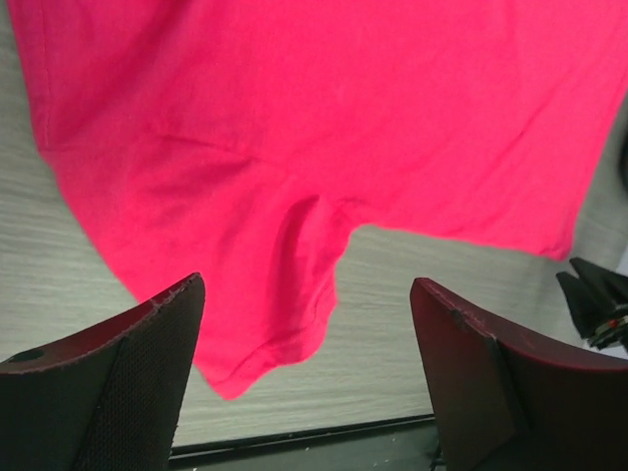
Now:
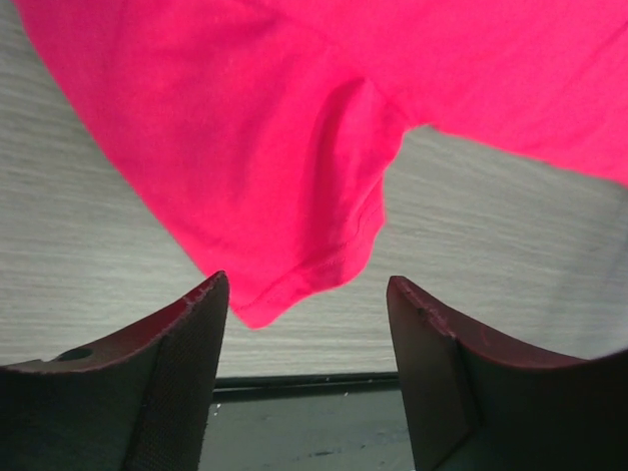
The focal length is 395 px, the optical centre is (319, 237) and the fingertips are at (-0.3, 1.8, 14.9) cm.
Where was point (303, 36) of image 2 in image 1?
[270, 171]
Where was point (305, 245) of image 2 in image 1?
[272, 327]
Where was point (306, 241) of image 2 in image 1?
[272, 324]
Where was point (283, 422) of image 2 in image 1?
out of view
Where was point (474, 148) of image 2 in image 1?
[408, 236]
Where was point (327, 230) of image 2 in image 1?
[290, 317]
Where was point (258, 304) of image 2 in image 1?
[232, 378]
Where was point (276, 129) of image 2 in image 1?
[248, 239]
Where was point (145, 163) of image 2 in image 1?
[141, 272]
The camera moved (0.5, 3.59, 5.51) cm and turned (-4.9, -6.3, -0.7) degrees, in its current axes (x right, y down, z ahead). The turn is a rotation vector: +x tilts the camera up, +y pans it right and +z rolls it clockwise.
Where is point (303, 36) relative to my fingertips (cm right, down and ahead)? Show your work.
Same point in image 1: (270, 171)
Lens distortion: small
With the camera's turn undone = (270, 171) rotated by (4.9, 6.3, 0.7) degrees = (314, 136)
Parallax in y = 136 − 36 = 100 px
Pixels from centre = 136 − 237 = -101 px
Depth = (focal length × move down − pixels from centre × move ahead) ÷ parallax = (395 × 3.59 − (-101) × 5.51) ÷ 100 = (1418.05 − (-556.51)) ÷ 100 = 1974.56 ÷ 100 = 19.7 cm
Right of the camera = (x − centre x) × depth ÷ focal length = (303 − 319) × 19.7 ÷ 395 = -0.8 cm
Down from the camera = (y − centre y) × depth ÷ focal length = (36 − 237) × 19.7 ÷ 395 = -10.0 cm
From the fingertips = (right, down, depth) − fingertips = (-0.8, -10.0, 19.7) − (-0.3, 1.8, 14.9) = (-0.5, -11.8, 4.8) cm
Between the fingers? no
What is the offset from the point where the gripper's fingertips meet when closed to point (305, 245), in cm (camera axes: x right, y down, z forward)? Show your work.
Same point in image 1: (272, 327)
Lens distortion: small
With the camera's turn undone = (272, 327) rotated by (4.9, 6.3, 0.7) degrees = (315, 291)
Parallax in y = 291 − 245 = 46 px
Pixels from centre = 291 − 237 = 54 px
Depth = (focal length × move down − pixels from centre × move ahead) ÷ parallax = (395 × 3.59 − 54 × 5.51) ÷ 46 = (1418.05 − 297.54) ÷ 46 = 1120.51 ÷ 46 = 24.4 cm
Right of the camera = (x − centre x) × depth ÷ focal length = (305 − 319) × 24.4 ÷ 395 = -0.9 cm
Down from the camera = (y − centre y) × depth ÷ focal length = (245 − 237) × 24.4 ÷ 395 = 0.5 cm
From the fingertips = (right, down, depth) − fingertips = (-0.9, 0.5, 24.4) − (-0.3, 1.8, 14.9) = (-0.6, -1.3, 9.5) cm
Between the fingers? no
